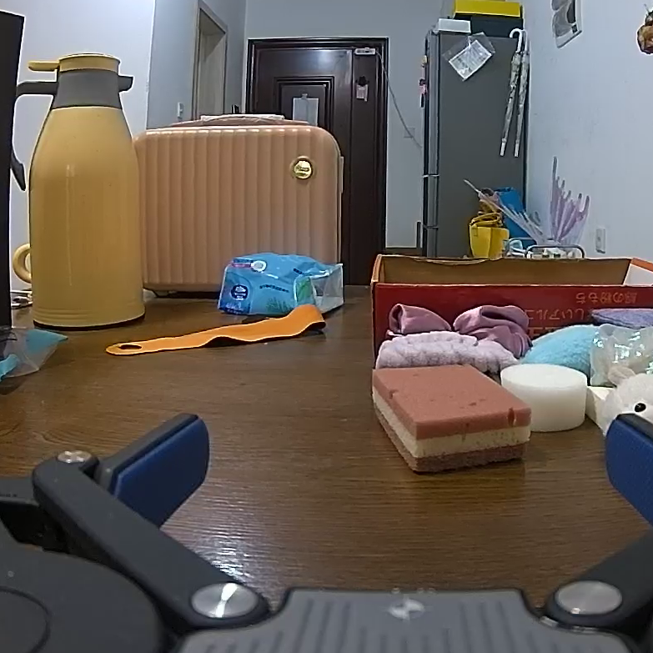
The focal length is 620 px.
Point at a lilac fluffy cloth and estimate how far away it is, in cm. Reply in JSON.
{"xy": [428, 348], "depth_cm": 44.0}
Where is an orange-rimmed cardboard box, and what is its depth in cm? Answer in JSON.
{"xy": [558, 291], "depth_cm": 53.8}
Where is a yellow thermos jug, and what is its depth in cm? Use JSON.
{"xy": [85, 272], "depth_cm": 62.1}
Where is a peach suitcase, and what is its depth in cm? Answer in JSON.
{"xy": [224, 186], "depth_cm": 81.0}
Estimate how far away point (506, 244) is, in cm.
294.9
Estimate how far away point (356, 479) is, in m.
0.318
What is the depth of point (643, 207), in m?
1.879
